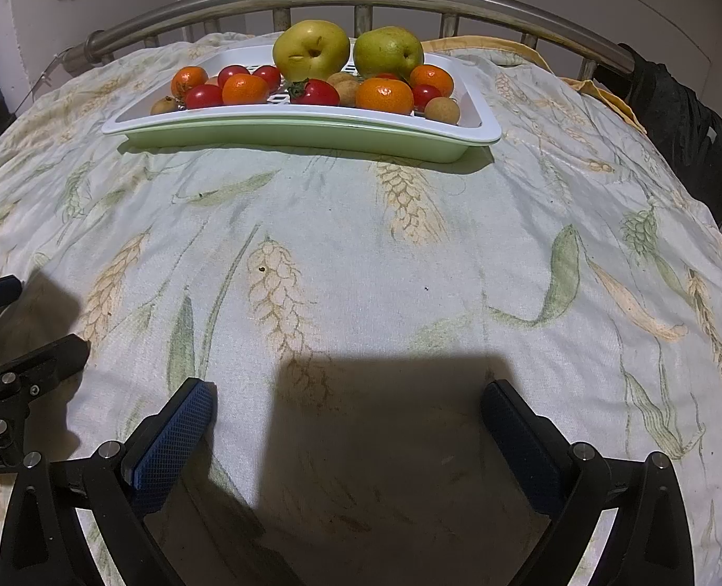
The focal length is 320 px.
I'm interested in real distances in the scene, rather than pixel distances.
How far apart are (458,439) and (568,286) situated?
0.097m

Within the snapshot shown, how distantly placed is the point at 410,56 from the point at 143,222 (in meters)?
0.253

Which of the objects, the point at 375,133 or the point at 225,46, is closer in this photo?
the point at 375,133

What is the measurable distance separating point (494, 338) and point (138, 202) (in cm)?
21.2

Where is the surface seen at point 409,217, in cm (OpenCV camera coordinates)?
(2.5, -3.9, 16.4)

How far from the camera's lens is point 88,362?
4.05 inches

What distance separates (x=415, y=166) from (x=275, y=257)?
0.364 ft

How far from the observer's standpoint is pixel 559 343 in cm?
12.2

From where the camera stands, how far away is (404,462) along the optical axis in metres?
0.095

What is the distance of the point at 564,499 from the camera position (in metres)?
0.052

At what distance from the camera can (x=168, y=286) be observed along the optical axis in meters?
0.128

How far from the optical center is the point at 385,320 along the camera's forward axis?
0.126 meters

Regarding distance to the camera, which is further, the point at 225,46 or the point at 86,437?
the point at 225,46

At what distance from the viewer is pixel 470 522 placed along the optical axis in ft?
0.267

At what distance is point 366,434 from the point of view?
10.0cm

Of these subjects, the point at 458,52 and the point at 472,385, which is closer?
the point at 472,385

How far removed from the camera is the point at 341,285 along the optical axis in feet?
0.445

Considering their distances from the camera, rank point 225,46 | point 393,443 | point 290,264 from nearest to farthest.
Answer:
point 393,443 → point 290,264 → point 225,46

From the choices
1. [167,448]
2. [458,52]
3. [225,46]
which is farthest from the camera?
[458,52]

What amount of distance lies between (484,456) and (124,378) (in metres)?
0.140

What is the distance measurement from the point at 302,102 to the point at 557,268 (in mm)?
189

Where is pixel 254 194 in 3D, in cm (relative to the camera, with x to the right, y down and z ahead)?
(-5.9, -5.6, 16.8)

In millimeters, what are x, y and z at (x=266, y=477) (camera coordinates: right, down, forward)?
(-30, 60, 89)
